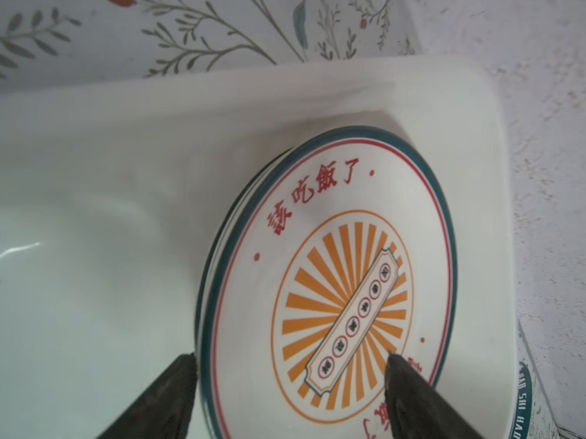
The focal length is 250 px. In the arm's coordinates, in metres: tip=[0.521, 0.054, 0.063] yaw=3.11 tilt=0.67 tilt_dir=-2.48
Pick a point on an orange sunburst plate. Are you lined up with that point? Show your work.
Orange sunburst plate: pixel (340, 297)
Where the gripper would land if it went straight down: (257, 339)
Offset right in the image: about 0.050 m
Offset up in the image: about 0.011 m
Image right, in the arm's axes = (cos(yaw), sin(yaw)) = (cos(3.11), sin(3.11)) = (-1.000, 0.032)
Image up, in the arm's axes = (-sin(yaw), cos(yaw)) = (-0.032, -1.000)
Move = offset right * image right + offset up * image up = 0.050 * (-1.000, 0.032) + 0.011 * (-0.032, -1.000) = (-0.050, -0.009) m
Target = tip + move = (0.521, 0.054) + (-0.050, -0.009) = (0.471, 0.045) m
Length of the move = sqrt((-0.050)^2 + (-0.009)^2) = 0.051 m
Lined up (within 0.02 m)? 0.051 >= 0.02, so no
